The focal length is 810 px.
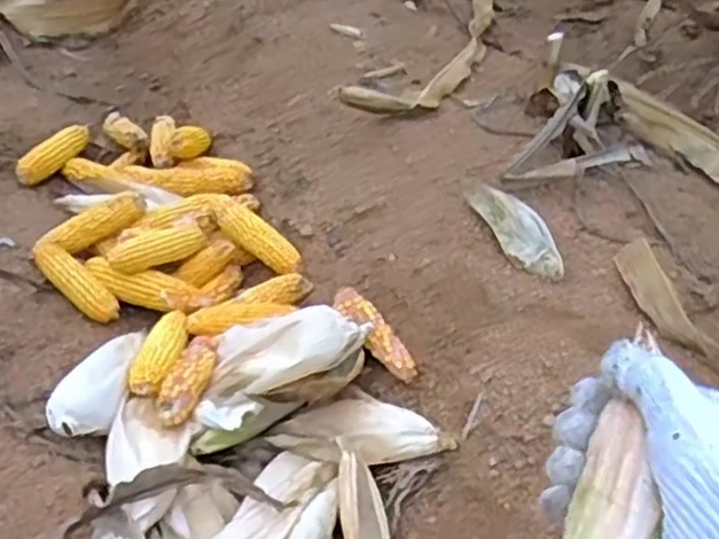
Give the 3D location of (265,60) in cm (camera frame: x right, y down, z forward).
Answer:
(-17.0, -37.8, 147.5)

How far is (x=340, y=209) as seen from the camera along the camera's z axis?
1.16m

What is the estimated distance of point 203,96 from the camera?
1.51m

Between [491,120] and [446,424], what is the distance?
1.815ft

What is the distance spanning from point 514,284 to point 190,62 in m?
0.91

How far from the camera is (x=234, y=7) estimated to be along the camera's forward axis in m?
1.61

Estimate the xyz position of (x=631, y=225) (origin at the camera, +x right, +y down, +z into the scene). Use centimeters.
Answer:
(36.7, -6.0, 109.0)

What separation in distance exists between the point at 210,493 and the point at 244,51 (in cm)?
91.9

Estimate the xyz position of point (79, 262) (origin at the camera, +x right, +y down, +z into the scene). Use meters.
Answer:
(-0.374, -0.010, 1.100)

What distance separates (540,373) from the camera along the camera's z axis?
0.88m

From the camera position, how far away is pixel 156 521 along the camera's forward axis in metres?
0.84

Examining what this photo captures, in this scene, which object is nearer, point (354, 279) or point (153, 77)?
point (354, 279)

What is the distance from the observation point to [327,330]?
0.92 metres

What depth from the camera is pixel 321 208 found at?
1183 millimetres

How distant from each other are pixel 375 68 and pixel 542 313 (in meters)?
0.64

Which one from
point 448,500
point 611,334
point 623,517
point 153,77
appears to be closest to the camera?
point 623,517

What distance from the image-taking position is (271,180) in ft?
4.24

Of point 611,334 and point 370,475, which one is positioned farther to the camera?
point 611,334

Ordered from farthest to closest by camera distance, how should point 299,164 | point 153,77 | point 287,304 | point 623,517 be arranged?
point 153,77 > point 299,164 > point 287,304 > point 623,517

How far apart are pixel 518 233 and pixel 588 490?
641 millimetres

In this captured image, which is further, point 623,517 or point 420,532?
point 420,532

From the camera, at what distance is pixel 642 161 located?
1266 mm

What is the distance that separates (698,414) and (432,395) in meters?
0.55
